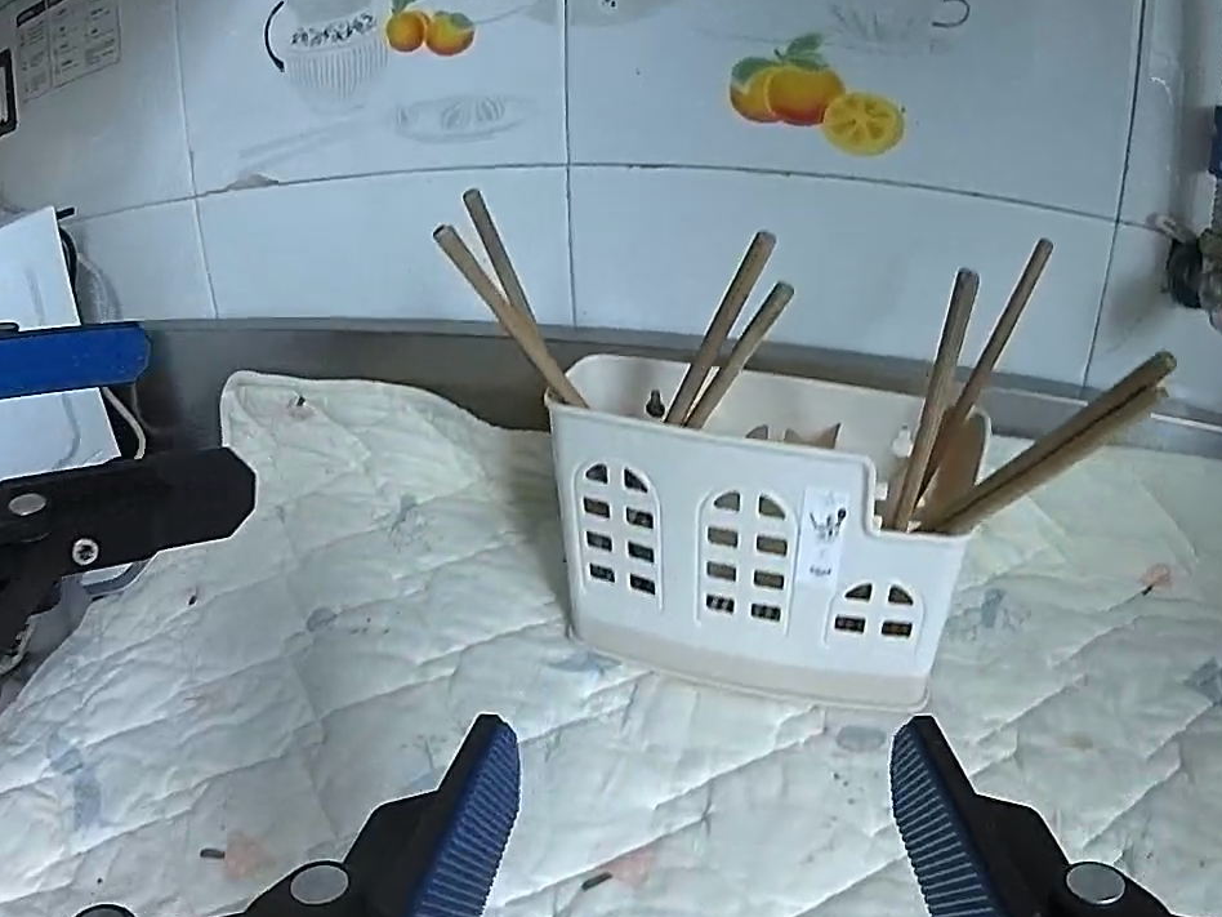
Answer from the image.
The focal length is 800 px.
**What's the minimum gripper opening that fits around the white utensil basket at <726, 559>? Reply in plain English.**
Somewhere near 18.7 centimeters.

